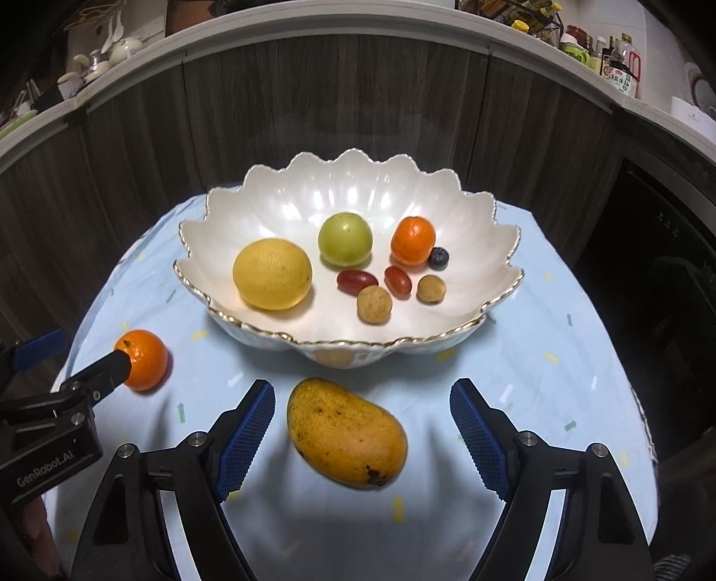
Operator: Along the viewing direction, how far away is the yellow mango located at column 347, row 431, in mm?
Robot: 124
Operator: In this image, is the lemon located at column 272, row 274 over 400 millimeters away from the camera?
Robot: No
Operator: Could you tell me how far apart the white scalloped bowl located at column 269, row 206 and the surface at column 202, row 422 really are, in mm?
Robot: 227
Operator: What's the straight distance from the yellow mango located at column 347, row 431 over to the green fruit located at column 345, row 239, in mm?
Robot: 151
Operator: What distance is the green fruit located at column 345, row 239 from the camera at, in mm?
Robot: 221
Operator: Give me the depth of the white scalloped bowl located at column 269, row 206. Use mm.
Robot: 277
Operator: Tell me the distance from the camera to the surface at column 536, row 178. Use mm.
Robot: 489
